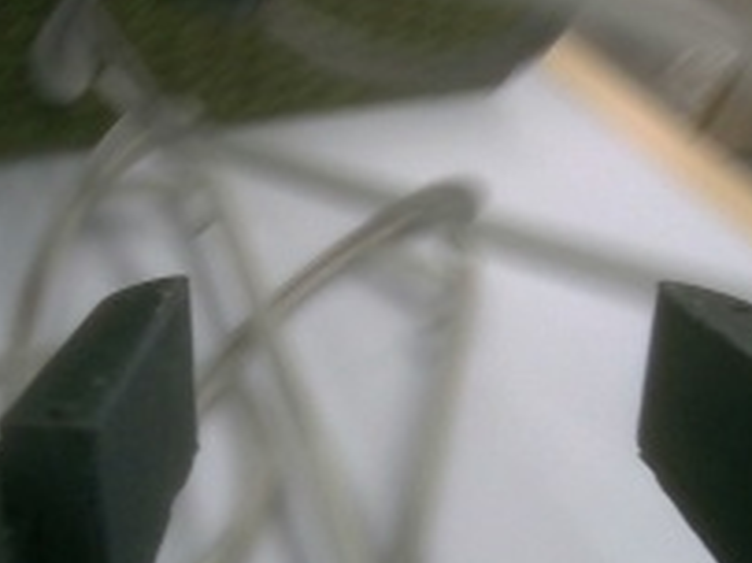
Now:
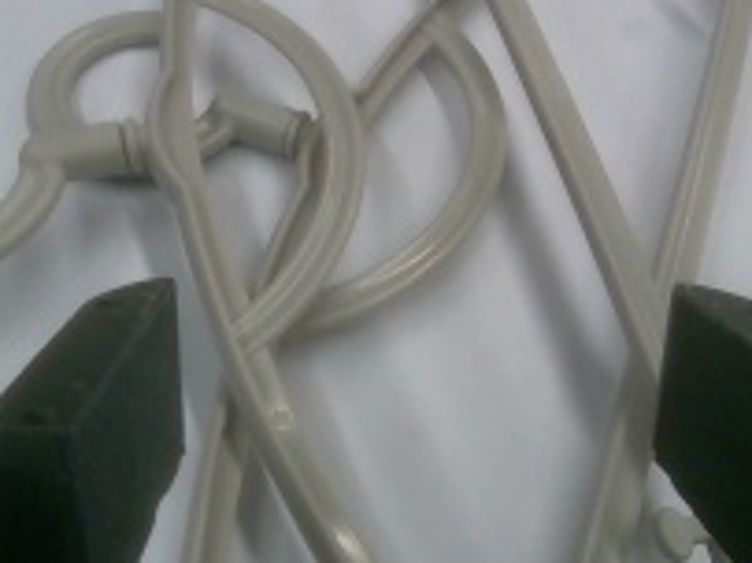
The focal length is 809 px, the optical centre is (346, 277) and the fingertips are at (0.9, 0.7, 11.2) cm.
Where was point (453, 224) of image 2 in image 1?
[237, 541]
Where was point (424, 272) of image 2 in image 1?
out of view
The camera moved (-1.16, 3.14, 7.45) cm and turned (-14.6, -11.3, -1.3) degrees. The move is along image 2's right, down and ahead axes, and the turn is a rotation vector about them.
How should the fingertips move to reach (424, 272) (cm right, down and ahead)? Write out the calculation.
Match in image 1: out of view, so can't triangulate
Depth by eye ≈ 20.0 cm
Right of the camera = (x - centre x) * depth / focal length = (424 - 346) * 20.0 / 809 = 1.9 cm
Down from the camera = (y - centre y) * depth / focal length = (272 - 277) * 20.0 / 809 = -0.1 cm
Offset = (right, down, depth) - fingertips = (1.9, -0.1, 20.0) - (0.9, 0.7, 11.2) = (1.0, -0.8, 8.8) cm
Between the fingers? no
